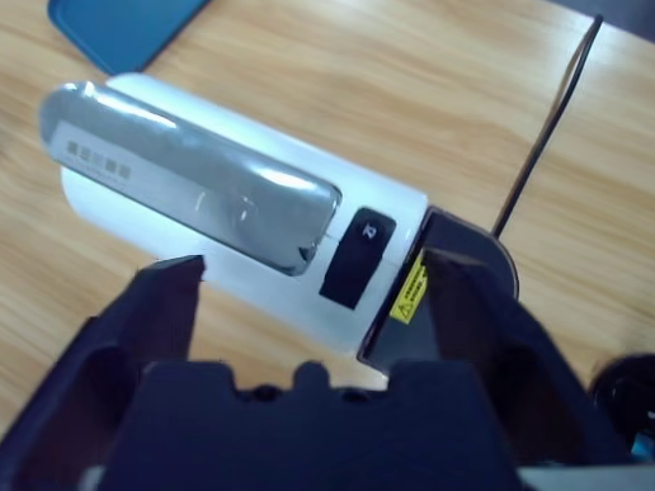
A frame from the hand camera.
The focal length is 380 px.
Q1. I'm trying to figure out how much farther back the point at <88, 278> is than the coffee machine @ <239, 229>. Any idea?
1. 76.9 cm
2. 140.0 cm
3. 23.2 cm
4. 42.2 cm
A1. 3

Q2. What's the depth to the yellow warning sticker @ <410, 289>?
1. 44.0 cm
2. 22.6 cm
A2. 2

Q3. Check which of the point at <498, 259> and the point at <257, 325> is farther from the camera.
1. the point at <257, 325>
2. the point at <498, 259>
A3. 1

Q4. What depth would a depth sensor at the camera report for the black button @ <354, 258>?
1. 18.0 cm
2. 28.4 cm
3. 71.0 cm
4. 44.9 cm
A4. 1

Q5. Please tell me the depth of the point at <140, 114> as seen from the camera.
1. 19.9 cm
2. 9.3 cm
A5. 1

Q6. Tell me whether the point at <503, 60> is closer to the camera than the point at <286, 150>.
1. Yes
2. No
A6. 2

